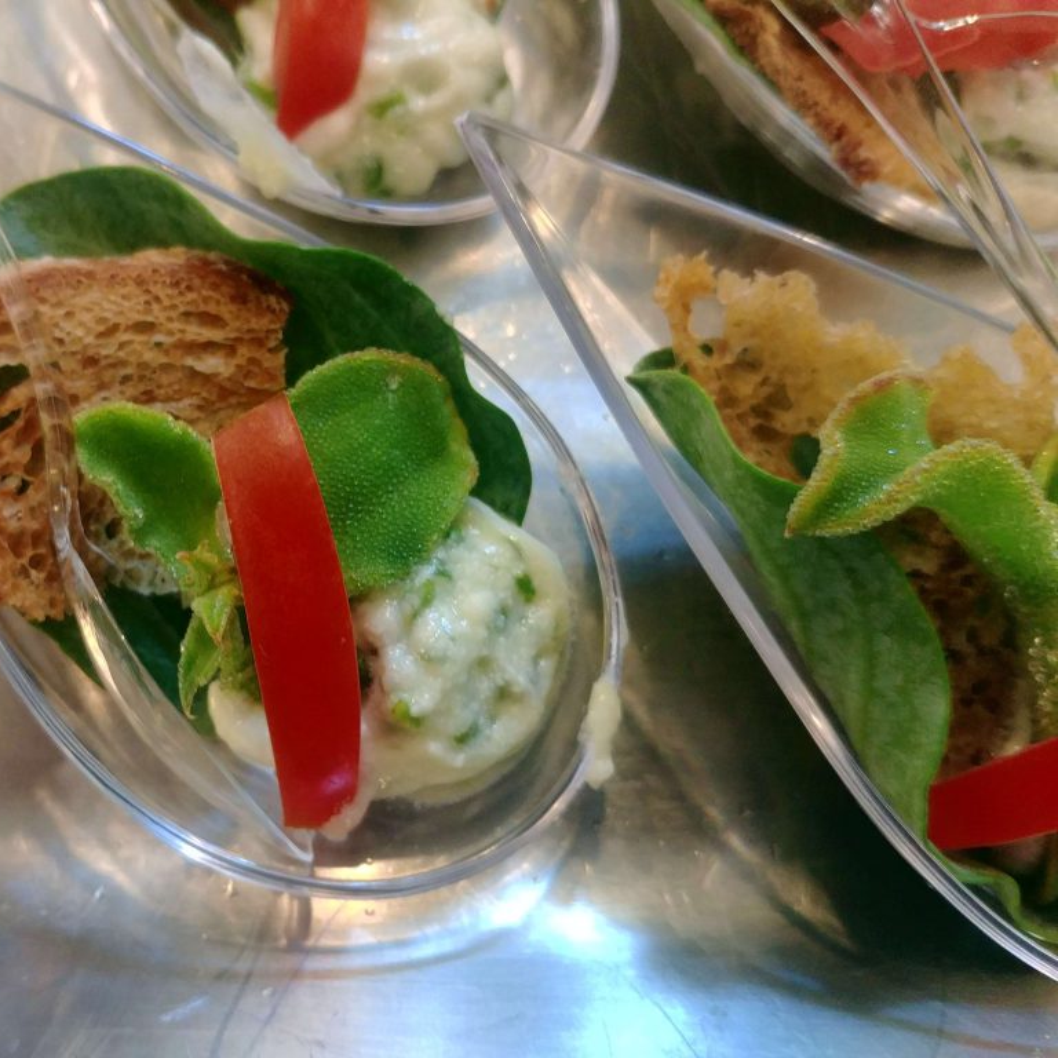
please estimate depth for the red tomato slice @ (295, 609) 8.2 centimetres.
please estimate depth for the white creamy dip @ (447, 666) 8.6 centimetres.
please estimate depth for the dark green leaf @ (305, 274) 9.5 centimetres.
please estimate depth for the spot at pixel (346, 126) 10.6 centimetres.
please estimate depth for the green oyster leaf @ (827, 606) 8.5 centimetres.
please estimate depth for the spot at pixel (1000, 130) 10.6 centimetres.
How far is the spot at pixel (949, 382) from where the picture was taken? 8.7 centimetres.
Tell me how far into the scene the spot at pixel (92, 657) sits, measured from the camera. 9.3 centimetres.
